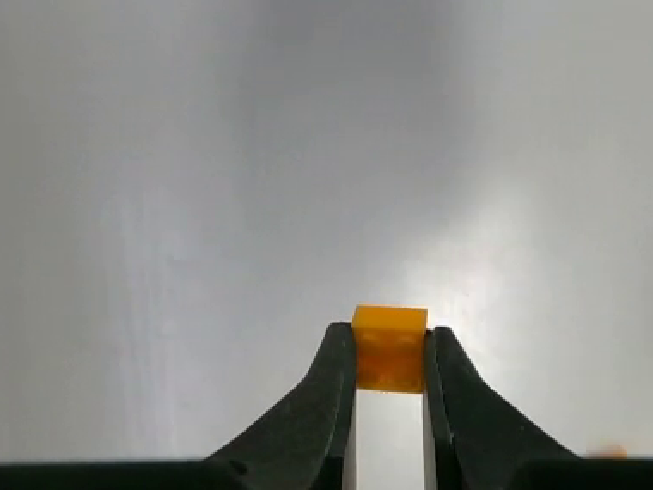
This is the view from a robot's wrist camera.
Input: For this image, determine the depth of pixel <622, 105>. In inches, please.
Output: 9.8
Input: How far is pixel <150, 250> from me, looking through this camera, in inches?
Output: 11.1
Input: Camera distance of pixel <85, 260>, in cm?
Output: 28.5
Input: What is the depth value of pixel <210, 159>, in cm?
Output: 27.1
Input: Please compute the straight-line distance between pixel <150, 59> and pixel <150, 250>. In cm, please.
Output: 7.5
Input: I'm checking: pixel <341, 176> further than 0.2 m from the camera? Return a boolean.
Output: true
